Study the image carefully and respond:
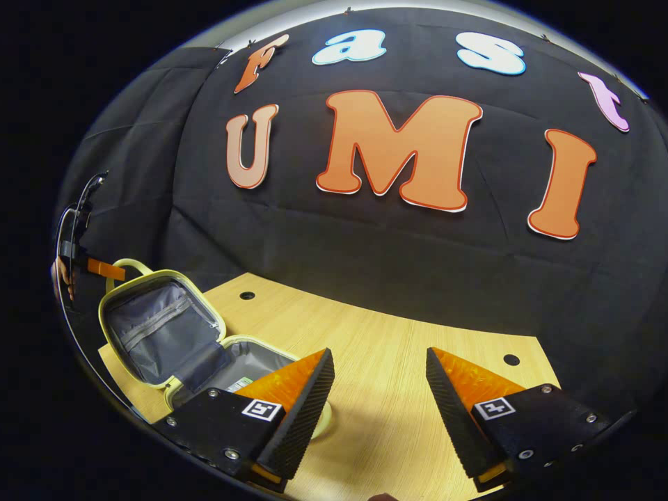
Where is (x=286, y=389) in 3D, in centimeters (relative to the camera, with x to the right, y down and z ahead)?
(-2.9, 8.1, 9.4)

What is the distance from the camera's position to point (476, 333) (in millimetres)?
504

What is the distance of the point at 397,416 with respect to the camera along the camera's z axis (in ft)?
0.95

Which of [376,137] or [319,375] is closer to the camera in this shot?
[319,375]

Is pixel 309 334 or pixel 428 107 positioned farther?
pixel 309 334

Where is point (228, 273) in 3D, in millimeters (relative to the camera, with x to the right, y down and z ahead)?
(-435, 101, 837)

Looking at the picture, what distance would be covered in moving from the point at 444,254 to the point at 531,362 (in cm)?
44.0

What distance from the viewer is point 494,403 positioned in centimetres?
5.1

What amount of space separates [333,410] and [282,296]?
0.45 metres

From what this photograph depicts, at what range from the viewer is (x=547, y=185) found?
287mm

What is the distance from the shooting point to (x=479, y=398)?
0.06m

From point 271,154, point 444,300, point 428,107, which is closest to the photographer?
point 428,107

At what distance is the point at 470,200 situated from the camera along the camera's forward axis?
392mm

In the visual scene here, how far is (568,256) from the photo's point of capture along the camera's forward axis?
1.001 feet

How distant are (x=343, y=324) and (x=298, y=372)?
48.7 cm

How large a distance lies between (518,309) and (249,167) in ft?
3.00

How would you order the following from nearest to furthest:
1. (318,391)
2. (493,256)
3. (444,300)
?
(318,391) → (493,256) → (444,300)

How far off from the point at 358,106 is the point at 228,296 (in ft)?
2.36

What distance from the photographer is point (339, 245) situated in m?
0.59

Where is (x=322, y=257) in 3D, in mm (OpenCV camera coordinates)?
(-33, 23, 633)

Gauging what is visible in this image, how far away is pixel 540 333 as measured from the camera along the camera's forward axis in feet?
1.31

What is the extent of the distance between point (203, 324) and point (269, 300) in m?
0.25

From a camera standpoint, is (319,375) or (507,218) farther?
(507,218)
